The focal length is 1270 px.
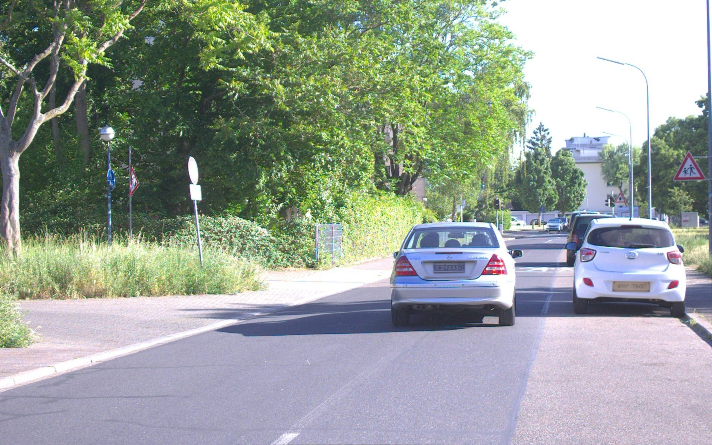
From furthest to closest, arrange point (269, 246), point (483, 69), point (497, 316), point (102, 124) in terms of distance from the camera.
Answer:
point (483, 69)
point (102, 124)
point (269, 246)
point (497, 316)

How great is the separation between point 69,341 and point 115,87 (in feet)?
87.1

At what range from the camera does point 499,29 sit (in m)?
59.5

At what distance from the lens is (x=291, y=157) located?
1384 inches

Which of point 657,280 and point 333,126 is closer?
point 657,280

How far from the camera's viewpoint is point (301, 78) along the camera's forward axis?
34249 millimetres

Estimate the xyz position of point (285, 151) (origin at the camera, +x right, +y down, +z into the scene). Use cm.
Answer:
(-188, -182, 3515)

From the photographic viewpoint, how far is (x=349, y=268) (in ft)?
132

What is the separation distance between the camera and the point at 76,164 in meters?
37.0

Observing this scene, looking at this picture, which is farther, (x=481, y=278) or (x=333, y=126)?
(x=333, y=126)

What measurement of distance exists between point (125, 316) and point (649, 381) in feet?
40.7

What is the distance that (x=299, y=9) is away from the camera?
125ft

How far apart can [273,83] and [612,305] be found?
16386 millimetres

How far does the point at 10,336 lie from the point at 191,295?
11093 millimetres

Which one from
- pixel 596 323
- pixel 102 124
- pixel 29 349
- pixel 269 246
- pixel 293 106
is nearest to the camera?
pixel 29 349

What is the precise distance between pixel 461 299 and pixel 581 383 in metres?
4.47

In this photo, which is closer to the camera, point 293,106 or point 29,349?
point 29,349

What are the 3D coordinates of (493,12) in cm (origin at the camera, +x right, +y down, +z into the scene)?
(646, -944, 5884)

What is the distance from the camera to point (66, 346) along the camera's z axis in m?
17.0

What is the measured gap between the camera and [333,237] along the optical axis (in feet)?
126

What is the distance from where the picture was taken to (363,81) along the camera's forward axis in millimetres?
35416

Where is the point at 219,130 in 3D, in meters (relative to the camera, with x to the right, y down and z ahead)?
(-3.54, -2.29, 33.61)

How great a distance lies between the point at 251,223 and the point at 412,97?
5960mm
